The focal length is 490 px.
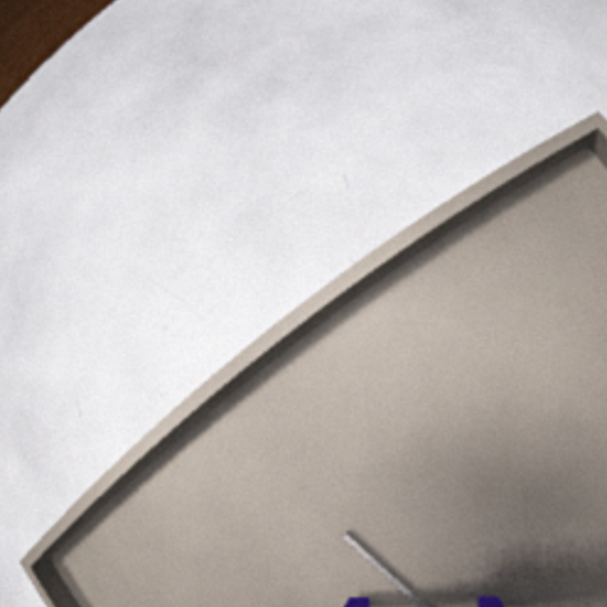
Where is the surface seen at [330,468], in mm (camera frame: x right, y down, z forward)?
(7, 46, 131)

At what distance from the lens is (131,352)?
0.160 metres

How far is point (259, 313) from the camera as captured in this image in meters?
0.149

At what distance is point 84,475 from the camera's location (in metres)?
0.158

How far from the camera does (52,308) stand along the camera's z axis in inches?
6.85

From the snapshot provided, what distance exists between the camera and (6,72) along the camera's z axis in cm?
122.1

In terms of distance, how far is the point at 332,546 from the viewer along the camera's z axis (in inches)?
5.00

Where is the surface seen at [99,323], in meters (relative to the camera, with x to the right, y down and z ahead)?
(-0.073, 0.004, 0.166)

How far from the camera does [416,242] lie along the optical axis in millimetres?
126

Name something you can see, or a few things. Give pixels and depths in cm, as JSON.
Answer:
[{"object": "tray", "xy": [473, 470], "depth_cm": 12.0}]

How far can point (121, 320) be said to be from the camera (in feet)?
0.535
